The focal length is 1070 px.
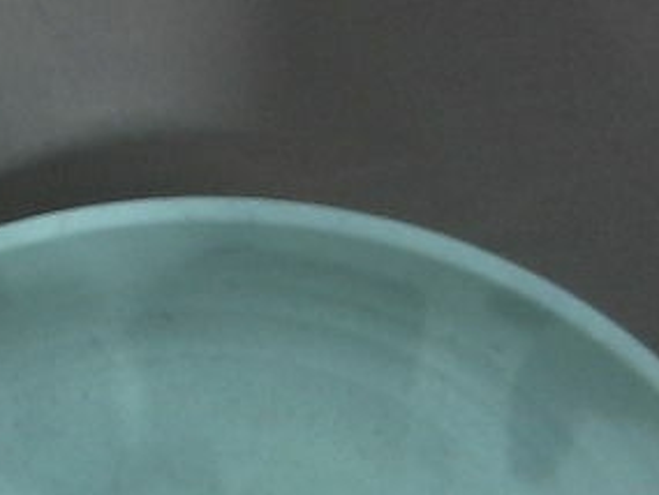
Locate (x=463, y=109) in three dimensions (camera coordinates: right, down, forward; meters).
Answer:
(0.021, -0.022, 0.172)

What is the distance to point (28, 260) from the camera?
145 mm

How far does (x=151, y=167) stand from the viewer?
0.17 metres

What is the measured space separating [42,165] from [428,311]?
6.4 cm

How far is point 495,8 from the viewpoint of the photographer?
169mm

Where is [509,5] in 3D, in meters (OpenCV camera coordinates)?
(0.027, -0.037, 0.169)

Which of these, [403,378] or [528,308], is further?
[403,378]

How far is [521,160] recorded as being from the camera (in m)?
0.17

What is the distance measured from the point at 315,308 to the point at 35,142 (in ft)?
0.17

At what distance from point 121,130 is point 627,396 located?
86 millimetres

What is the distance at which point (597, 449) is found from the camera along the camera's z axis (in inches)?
6.88

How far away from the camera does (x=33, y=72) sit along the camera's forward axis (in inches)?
6.31

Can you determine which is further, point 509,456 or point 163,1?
point 509,456

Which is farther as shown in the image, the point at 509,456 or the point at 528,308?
the point at 509,456

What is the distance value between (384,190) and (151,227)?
45 mm

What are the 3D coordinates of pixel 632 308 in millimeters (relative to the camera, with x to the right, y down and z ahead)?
(50, 10, 185)

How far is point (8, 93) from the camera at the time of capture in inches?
6.31

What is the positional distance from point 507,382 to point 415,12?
0.06 meters

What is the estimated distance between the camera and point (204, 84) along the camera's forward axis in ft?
0.54

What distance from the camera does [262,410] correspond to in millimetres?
176

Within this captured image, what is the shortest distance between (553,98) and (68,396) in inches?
3.57
